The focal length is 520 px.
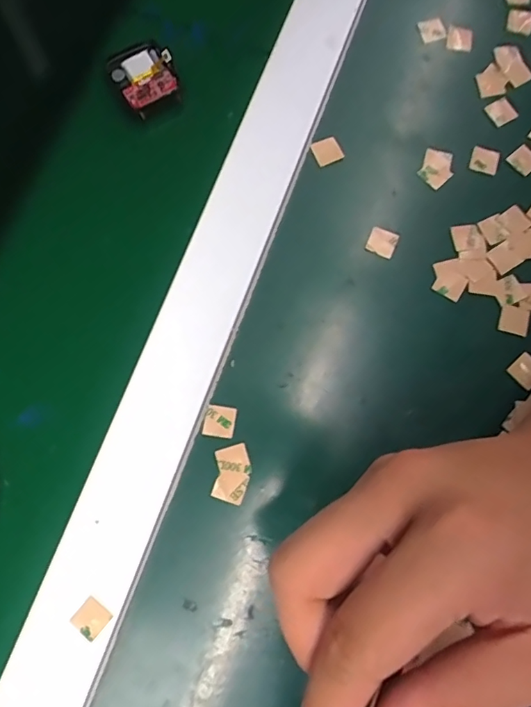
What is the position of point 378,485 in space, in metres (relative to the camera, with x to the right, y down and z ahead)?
(0.035, 0.040, 0.159)

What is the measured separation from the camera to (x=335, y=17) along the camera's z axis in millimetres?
328

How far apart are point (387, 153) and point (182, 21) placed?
152mm

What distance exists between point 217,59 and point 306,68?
5.9 cm

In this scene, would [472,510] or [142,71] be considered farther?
[142,71]

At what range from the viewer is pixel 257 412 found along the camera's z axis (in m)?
0.47

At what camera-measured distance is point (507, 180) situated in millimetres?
312

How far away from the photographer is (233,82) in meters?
0.30

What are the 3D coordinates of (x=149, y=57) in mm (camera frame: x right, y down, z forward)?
(-70, -178, 311)

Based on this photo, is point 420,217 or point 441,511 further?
point 420,217

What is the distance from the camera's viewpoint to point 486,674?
0.15m

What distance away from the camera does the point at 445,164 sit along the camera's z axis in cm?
30.3

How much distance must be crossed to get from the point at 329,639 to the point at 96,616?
142 millimetres

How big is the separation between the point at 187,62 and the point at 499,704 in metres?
0.34

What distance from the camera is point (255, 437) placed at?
48.1 centimetres

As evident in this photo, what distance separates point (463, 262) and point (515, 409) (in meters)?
0.09

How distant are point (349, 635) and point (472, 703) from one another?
0.04 meters

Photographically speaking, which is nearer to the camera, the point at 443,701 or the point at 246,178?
the point at 443,701

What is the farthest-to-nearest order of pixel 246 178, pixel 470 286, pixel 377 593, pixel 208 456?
pixel 208 456, pixel 246 178, pixel 470 286, pixel 377 593

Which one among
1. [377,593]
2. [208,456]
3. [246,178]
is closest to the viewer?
[377,593]

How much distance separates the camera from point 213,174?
0.970ft

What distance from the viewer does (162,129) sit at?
305 mm

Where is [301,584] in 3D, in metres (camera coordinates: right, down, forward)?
(0.011, 0.068, 0.152)
